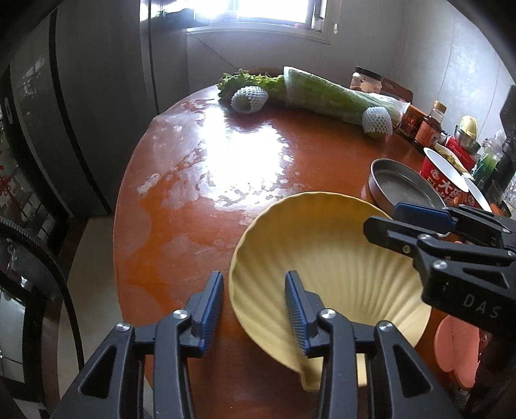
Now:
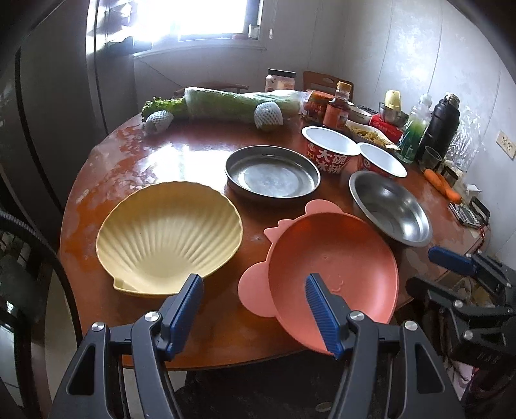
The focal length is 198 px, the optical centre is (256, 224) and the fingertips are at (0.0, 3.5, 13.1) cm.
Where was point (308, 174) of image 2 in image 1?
[431, 204]
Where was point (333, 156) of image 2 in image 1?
[453, 189]
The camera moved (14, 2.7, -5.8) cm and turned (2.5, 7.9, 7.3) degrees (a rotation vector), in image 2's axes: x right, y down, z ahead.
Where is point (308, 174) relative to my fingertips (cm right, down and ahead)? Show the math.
Same point in image 1: (431, 204)
Lens distortion: too large to triangulate
Depth: about 29.7 cm
Right of the camera: about 8.2 cm
Down from the camera: about -7.9 cm
From the fingertips = (right, down, depth) - fingertips = (8.2, -7.9, 29.7) - (0.0, 3.5, 13.1) = (8.2, -11.4, 16.6) cm
Is that point where the fingertips would close? no
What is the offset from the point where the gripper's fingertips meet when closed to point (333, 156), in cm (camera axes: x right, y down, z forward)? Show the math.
Same point in image 1: (453, 189)
Lens distortion: too large to triangulate
Depth: about 28.0 cm
Right of the camera: about 12.2 cm
Down from the camera: about -10.8 cm
From the fingertips = (right, down, depth) - fingertips = (12.2, -10.8, 28.0) - (0.0, 3.5, 13.1) = (12.2, -14.3, 14.9) cm
Is that point where the fingertips would close? no
